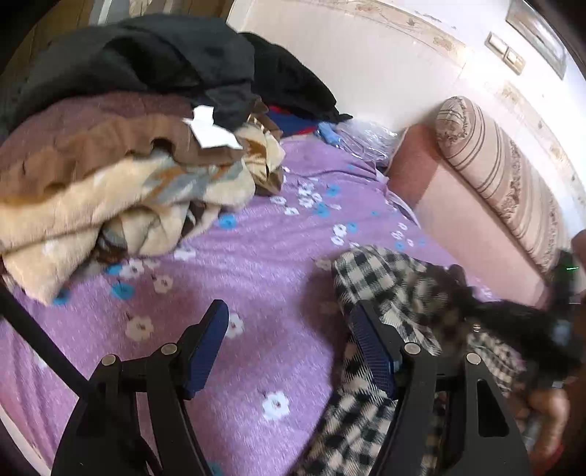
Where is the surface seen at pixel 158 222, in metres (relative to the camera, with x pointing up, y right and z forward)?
(0.021, -0.121, 0.180)

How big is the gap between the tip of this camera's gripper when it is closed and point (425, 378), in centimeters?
8.9

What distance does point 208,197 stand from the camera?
0.20 meters

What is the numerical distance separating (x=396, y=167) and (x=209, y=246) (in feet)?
1.64

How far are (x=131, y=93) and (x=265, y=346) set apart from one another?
0.827 ft

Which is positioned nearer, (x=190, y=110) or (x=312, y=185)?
(x=190, y=110)

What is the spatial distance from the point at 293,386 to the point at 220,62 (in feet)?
1.07

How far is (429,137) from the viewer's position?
19.23 inches

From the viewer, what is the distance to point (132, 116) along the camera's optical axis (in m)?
0.11

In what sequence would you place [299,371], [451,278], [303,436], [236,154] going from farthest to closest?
[451,278] > [236,154] > [299,371] > [303,436]

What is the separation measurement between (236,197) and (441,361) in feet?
0.73

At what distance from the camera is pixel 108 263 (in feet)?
0.51

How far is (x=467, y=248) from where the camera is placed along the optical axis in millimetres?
474

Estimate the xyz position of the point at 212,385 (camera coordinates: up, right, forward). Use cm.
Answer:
(-11.0, -6.3, 14.6)

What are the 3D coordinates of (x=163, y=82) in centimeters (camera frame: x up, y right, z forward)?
(15.0, -11.8, 14.3)

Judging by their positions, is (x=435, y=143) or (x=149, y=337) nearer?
(x=149, y=337)

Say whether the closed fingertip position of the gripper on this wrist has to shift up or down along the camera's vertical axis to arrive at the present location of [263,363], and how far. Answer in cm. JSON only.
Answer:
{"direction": "down", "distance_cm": 6.7}

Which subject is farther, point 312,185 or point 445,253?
point 445,253

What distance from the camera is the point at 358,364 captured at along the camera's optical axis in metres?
0.19

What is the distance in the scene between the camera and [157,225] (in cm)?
18.1

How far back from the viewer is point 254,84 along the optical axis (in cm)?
40.3

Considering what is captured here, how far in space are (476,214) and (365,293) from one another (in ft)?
1.54

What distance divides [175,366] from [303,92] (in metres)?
0.63

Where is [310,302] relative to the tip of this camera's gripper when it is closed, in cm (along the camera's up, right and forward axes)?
(-2.7, 2.1, 10.5)

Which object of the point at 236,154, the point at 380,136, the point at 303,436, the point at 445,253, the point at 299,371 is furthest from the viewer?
the point at 380,136

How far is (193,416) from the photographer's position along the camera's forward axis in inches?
4.80

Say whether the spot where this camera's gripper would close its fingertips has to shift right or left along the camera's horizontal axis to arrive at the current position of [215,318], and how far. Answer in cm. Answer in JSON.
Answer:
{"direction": "left", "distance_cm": 3.5}
